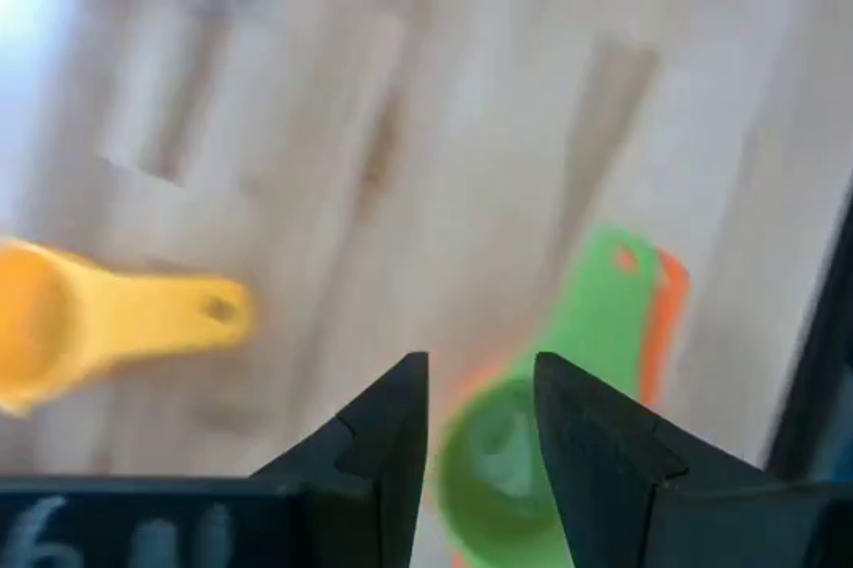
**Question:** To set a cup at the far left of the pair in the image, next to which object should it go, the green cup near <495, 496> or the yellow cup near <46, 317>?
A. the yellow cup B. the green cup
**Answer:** A

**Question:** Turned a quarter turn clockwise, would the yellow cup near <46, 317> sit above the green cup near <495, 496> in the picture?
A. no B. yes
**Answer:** B

